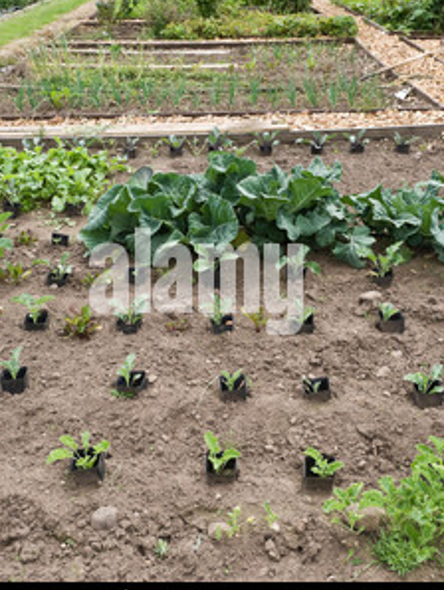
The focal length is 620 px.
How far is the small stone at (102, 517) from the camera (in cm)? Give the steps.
Opposite edges: (90, 517), (118, 517)
True size ≈ 10.0 cm
Apparent size = 118 − 90 = 28 px
Depth = focal length × true size / apparent size = 620 × 10.0 / 28 = 221.4 cm
